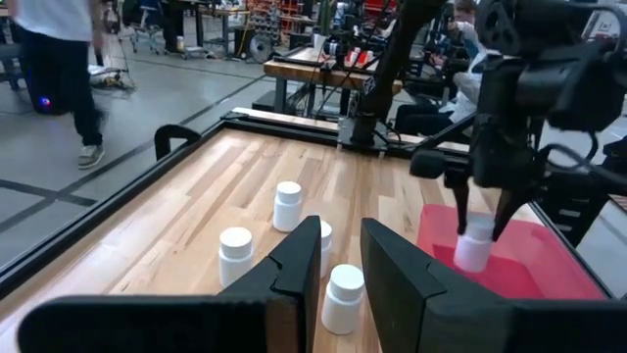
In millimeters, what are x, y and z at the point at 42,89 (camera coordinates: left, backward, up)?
(2302, -2644, 752)

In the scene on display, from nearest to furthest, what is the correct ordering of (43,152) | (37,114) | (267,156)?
1. (267,156)
2. (43,152)
3. (37,114)

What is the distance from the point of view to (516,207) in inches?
14.49

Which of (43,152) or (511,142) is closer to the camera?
(511,142)

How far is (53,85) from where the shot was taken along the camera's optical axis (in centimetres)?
265.2

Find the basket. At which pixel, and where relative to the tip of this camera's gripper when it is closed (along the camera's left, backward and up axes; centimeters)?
[558, 265], offset (-31.9, -31.5, -9.8)

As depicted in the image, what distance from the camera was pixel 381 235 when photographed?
92mm

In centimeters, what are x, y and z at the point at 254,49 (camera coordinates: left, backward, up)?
(98.6, -506.5, 207.2)

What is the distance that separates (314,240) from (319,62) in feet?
5.61

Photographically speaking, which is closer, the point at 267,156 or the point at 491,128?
the point at 491,128

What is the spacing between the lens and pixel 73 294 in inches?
13.80

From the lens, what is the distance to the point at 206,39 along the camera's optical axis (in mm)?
5206

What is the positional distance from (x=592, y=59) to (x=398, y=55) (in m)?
0.41

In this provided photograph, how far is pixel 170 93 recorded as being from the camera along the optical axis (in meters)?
3.73

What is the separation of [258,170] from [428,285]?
61.2cm

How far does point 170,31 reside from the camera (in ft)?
15.68

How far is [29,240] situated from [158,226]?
1.56m

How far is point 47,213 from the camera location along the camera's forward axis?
1.69m
